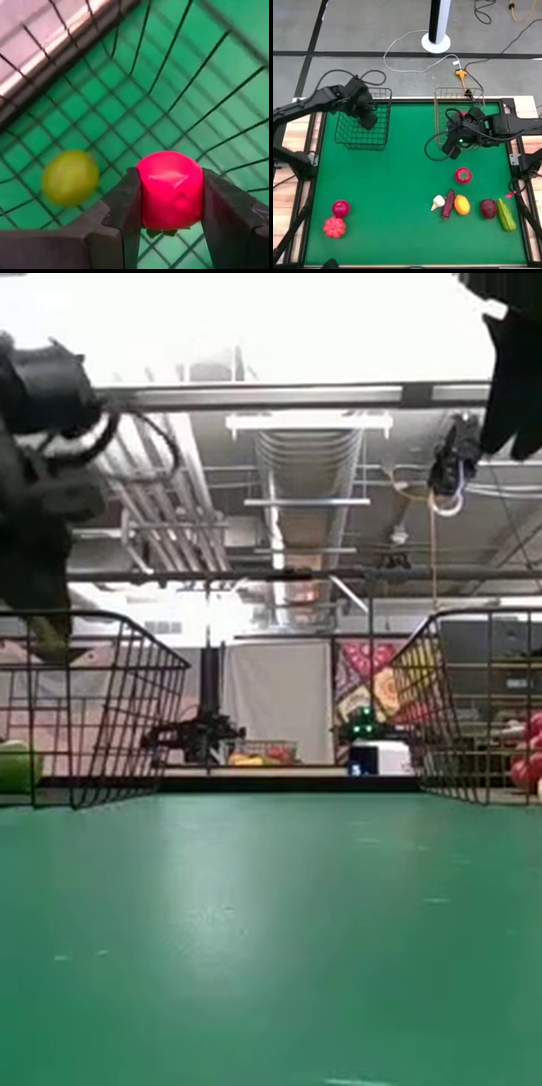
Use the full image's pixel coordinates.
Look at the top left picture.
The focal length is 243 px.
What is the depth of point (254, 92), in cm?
25.5
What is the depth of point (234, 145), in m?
0.246
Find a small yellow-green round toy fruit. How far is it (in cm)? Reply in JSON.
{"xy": [70, 177], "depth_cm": 20.0}
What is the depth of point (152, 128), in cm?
24.6
